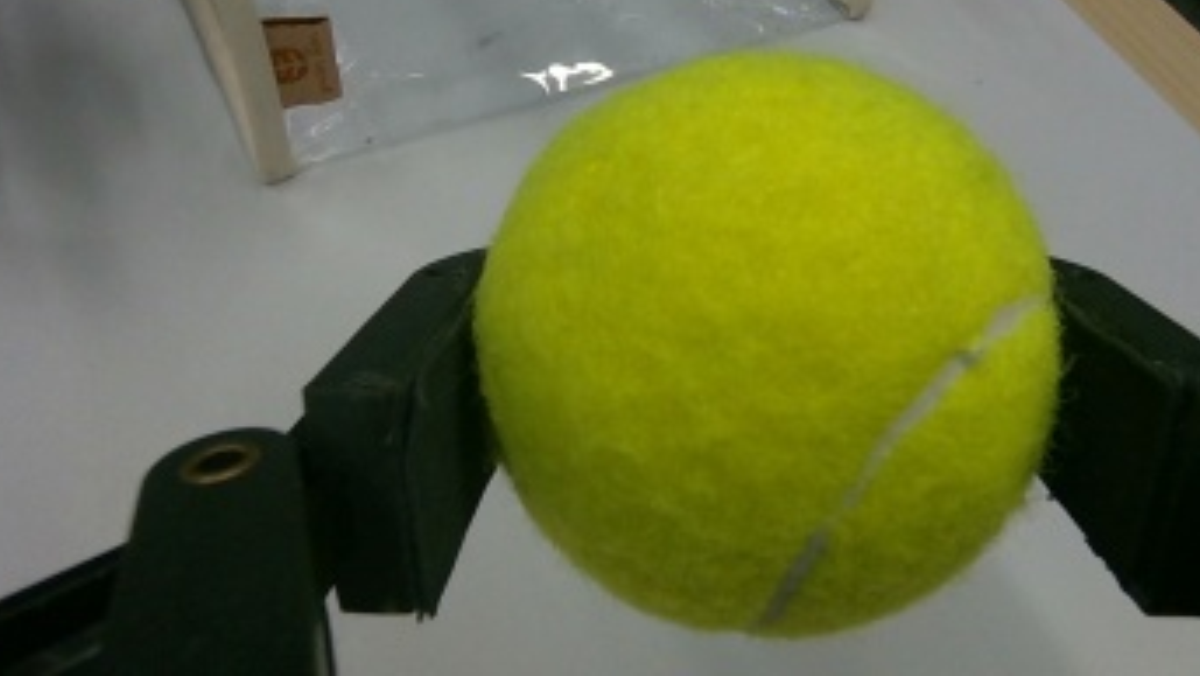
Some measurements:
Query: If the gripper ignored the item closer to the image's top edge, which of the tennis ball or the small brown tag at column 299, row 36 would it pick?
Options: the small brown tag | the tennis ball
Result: the tennis ball
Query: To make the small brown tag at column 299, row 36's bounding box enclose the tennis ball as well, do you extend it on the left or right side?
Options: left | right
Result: right
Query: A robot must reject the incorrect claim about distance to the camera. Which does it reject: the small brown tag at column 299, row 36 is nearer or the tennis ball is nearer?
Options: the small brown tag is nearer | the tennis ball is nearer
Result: the small brown tag is nearer
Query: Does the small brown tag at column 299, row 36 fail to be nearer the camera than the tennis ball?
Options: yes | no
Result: yes
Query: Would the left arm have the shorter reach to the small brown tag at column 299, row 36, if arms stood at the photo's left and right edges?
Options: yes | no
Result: yes
